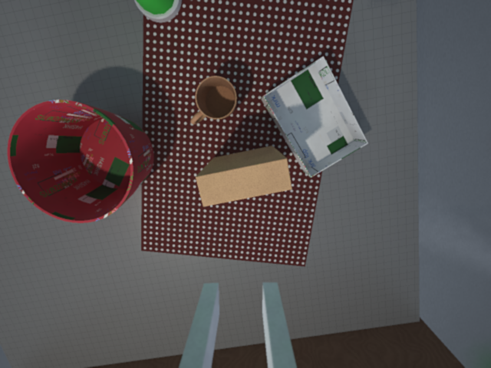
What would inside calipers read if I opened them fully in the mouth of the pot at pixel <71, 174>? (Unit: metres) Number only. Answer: 0.20
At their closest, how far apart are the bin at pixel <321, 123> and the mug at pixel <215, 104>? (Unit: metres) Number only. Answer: 0.05
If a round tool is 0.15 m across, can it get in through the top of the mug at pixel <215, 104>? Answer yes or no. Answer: no
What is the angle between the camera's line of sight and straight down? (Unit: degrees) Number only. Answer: 14
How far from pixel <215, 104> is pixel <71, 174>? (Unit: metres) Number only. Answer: 0.34
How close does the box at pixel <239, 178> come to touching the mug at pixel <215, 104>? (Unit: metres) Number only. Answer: 0.08
